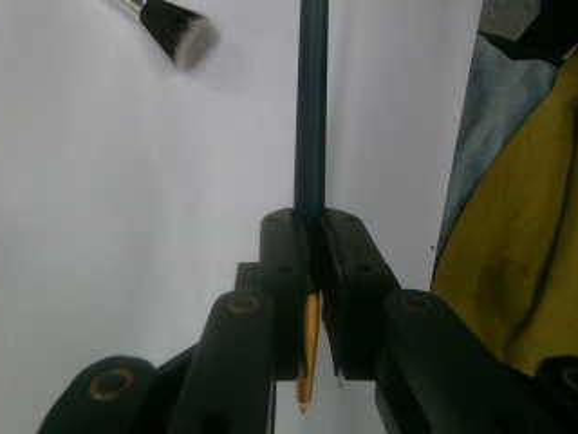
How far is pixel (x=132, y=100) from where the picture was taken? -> around 7.1 inches
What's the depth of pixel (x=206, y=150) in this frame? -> around 7.2 inches
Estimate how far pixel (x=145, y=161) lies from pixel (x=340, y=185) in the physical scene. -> around 3.7 inches
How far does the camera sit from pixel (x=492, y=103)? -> around 10.6 inches
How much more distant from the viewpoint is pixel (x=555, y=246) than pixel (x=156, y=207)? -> around 2.5 inches
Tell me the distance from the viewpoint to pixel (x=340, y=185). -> around 7.6 inches
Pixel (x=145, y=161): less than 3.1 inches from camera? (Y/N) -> N
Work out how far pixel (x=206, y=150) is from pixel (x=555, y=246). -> around 8.4 inches
